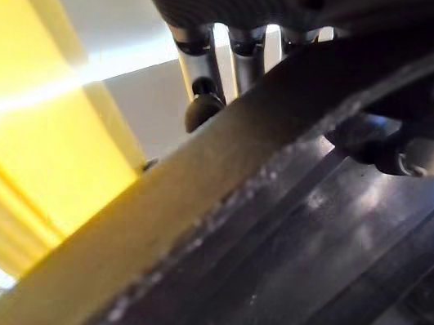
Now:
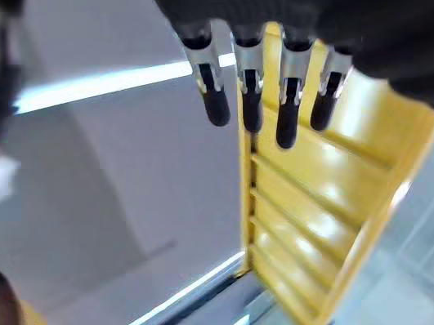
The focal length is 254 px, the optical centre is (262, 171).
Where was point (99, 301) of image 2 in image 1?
hidden
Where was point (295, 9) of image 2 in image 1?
on the gripper
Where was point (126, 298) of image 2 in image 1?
hidden
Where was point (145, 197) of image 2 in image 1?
hidden
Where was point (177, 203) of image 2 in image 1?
hidden
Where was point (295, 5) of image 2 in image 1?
on the gripper
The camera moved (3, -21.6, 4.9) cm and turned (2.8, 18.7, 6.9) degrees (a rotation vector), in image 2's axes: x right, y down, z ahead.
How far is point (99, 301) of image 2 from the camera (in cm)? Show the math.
In image 1: hidden, so can't triangulate
Depth by eye ≈ 108.4 cm
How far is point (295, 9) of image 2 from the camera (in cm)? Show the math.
In image 1: it moves with the camera, so can't triangulate
Depth by eye ≈ 5.8 cm
